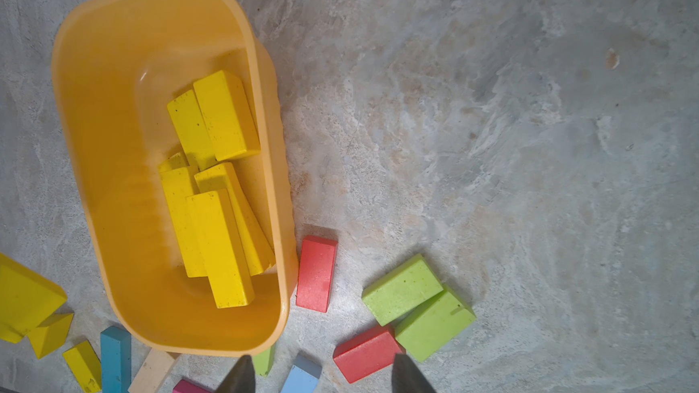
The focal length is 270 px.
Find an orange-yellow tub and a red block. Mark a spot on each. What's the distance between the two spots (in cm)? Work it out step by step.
Orange-yellow tub: pixel (147, 38), depth ≈ 21.6 cm
Red block: pixel (365, 354), depth ≈ 24.2 cm
Gap across the image ≈ 30.5 cm
Depth gap = 24.2 - 21.6 = 2.6 cm
Distance = √(gap across the image² + depth gap²) = √(30.5² + 2.6²) = 30.6 cm
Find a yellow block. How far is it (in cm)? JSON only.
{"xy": [220, 92], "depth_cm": 20.5}
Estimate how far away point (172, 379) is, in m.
0.323
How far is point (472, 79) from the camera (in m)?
0.196
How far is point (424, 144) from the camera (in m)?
0.211
